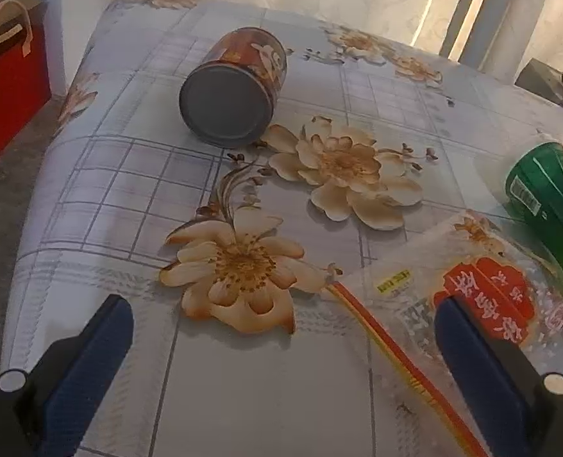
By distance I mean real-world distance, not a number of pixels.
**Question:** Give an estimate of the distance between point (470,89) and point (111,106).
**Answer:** The direct distance between point (470,89) and point (111,106) works out to 43.7 cm.

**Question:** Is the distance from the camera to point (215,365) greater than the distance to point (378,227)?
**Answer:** no

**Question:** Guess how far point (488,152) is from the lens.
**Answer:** Point (488,152) lies at roughly 36.6 cm from the camera.

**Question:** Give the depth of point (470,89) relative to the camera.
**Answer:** The distance from the camera to point (470,89) is 46.1 cm.

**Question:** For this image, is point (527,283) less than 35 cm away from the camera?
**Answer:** yes

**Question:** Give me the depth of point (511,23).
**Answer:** Point (511,23) lies at roughly 85.8 cm from the camera.

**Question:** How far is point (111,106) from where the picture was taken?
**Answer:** Point (111,106) lies at roughly 28.4 cm from the camera.

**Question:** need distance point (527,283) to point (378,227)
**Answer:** From point (527,283) to point (378,227) it is 10.7 cm.

